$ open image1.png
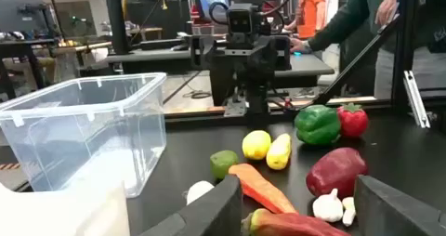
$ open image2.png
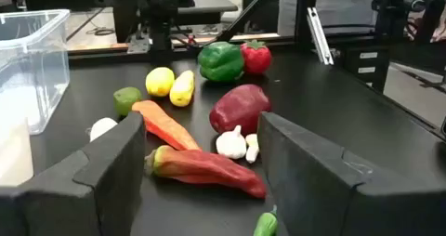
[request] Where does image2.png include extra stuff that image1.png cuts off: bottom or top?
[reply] bottom
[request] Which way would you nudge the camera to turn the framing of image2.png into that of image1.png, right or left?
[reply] left
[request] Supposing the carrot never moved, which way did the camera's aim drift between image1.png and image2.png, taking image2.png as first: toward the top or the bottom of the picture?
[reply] the top
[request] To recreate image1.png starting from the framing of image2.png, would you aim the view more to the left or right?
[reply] left
